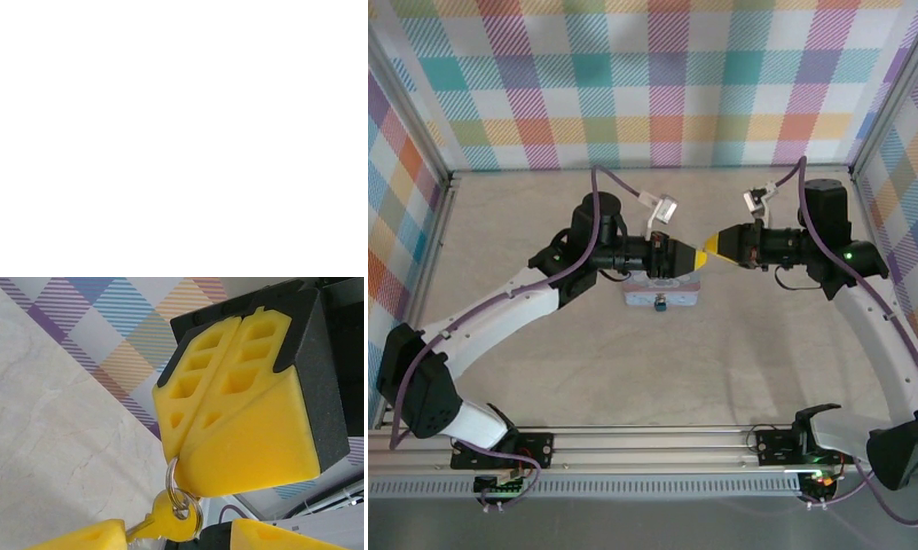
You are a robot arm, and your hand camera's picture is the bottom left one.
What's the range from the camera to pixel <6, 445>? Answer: 16.2 inches.
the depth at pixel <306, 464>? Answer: 3.4 inches.
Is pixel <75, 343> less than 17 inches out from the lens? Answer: No.
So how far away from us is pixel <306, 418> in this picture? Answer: 3.3 inches.
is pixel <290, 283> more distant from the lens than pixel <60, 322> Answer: No.
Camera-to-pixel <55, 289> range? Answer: 24.3 inches.
